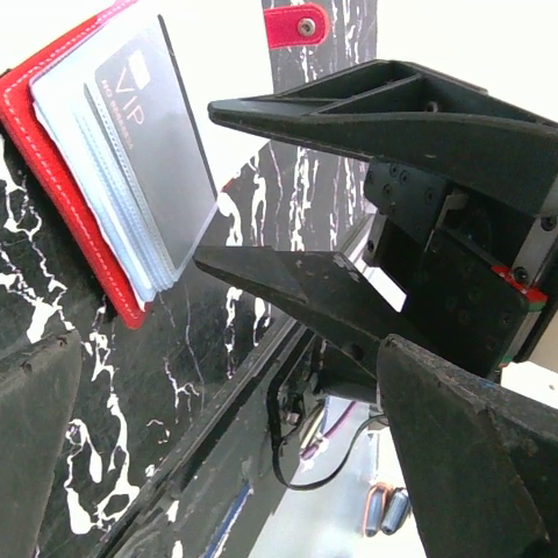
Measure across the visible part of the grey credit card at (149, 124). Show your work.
True span ~ 9.2 cm
Opposite edges: (125, 44), (190, 255)
Span in pixels = sqrt((190 - 125)**2 + (255 - 44)**2) = 221 px
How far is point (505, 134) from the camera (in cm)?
14.1
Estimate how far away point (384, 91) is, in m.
0.185
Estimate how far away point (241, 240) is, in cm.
30.4
